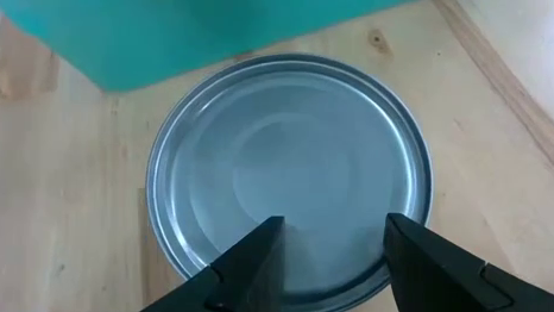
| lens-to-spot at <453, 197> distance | 0.14 m |
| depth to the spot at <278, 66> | 0.13 m |
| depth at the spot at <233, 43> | 0.20 m |
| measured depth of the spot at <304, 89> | 0.13 m |
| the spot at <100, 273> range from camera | 0.15 m |
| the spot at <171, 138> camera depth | 0.12 m |
